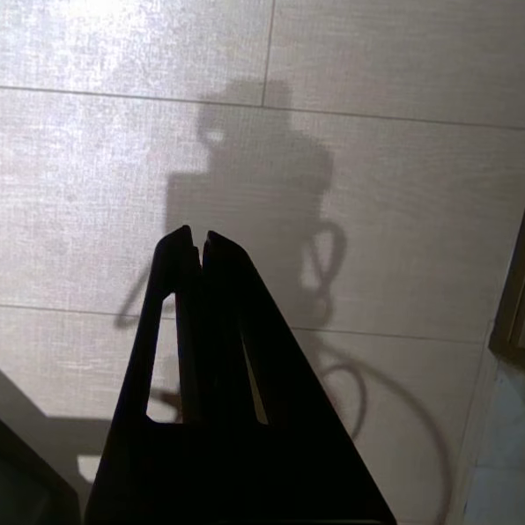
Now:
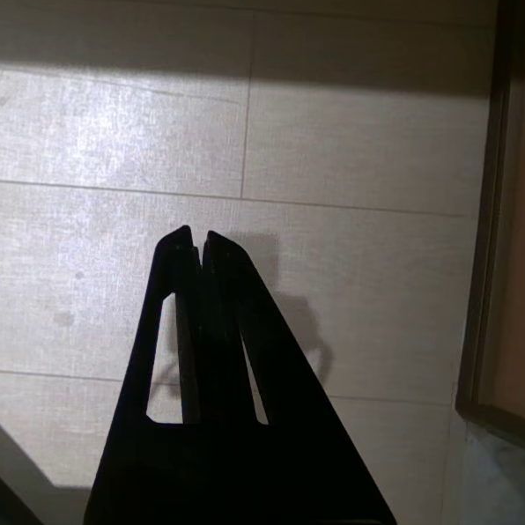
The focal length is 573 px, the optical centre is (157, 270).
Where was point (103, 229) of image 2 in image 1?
[98, 143]
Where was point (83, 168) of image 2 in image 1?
[72, 69]
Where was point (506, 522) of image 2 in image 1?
out of view
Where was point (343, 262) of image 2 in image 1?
[379, 183]
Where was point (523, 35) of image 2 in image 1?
out of view
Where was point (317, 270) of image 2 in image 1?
[347, 194]
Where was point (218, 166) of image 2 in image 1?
[236, 65]
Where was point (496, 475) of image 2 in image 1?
[523, 414]
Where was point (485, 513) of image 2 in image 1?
[507, 452]
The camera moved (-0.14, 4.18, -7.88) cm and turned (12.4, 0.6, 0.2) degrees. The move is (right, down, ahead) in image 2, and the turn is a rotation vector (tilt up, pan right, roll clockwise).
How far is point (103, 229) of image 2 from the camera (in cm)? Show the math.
Same point in image 1: (98, 143)
Lens distortion: small
Corrected for the turn = (98, 143) rotated by (-12.4, -0.6, -0.2) degrees = (93, 269)
Shift in y = 269 - 229 = 40 px
Pixels from centre = 269 - 270 = -1 px
Depth = (focal length * move down - pixels from centre * move ahead) / shift = (573 * 4.18 - (-1) * (-7.88)) / 40 = (2395.14 - 7.88) / 40 = 2387.26 / 40 = 59.7 cm
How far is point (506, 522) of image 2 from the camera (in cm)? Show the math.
Same point in image 1: out of view, so can't triangulate
Depth by eye: about 60.1 cm
